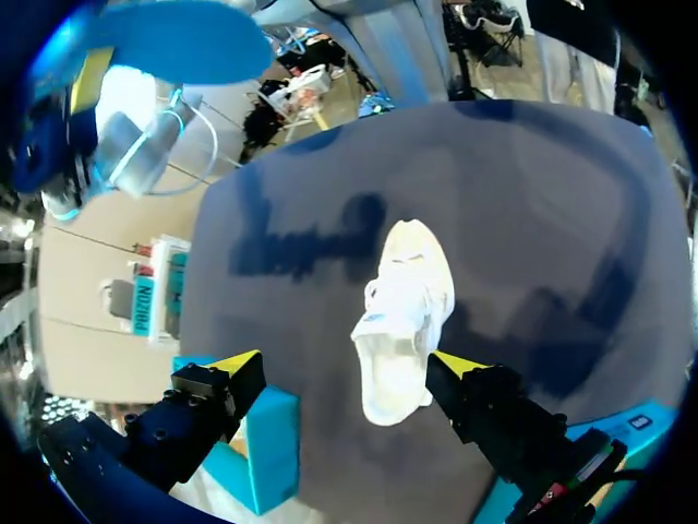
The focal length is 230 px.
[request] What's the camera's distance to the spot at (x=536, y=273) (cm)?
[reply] 26.0cm
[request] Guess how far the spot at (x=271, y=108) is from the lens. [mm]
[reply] 1958mm
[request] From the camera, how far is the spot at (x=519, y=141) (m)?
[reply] 0.296m
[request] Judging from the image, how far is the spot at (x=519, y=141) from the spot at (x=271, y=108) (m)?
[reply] 2.498m
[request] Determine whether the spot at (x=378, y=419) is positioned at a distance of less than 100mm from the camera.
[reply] No
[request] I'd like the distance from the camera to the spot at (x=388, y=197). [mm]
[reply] 408mm
